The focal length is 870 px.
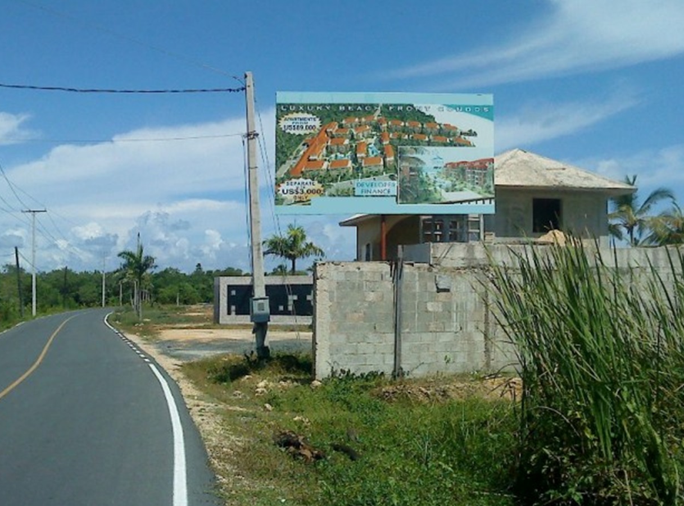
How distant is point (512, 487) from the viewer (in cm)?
912

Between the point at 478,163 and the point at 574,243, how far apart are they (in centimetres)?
1450

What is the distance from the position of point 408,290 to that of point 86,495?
32.5 feet

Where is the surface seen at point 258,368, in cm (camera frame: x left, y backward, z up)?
(201, -2089, -276)

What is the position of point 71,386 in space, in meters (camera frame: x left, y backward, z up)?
(6.13, -19.60, -3.02)

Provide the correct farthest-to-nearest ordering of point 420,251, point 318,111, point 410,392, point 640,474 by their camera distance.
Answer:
point 318,111 > point 420,251 > point 410,392 > point 640,474

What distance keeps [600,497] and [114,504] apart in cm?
449

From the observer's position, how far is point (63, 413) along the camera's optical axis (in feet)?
49.0

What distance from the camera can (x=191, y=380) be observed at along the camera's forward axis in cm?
2167

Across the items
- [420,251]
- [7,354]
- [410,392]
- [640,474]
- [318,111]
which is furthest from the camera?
[7,354]

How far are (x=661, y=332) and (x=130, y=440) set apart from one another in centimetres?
742

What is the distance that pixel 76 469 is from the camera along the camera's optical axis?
1001 centimetres

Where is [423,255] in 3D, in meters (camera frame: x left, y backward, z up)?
(-1.70, -18.23, -0.06)

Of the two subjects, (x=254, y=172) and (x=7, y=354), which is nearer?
(x=254, y=172)

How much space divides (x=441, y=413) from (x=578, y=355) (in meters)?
6.01

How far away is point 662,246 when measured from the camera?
15.4 m

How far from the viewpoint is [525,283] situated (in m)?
8.67

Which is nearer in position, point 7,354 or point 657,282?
point 657,282

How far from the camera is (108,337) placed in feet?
141

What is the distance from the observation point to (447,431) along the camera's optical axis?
464 inches

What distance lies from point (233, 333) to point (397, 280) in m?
28.0

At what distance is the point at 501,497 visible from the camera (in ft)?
29.4
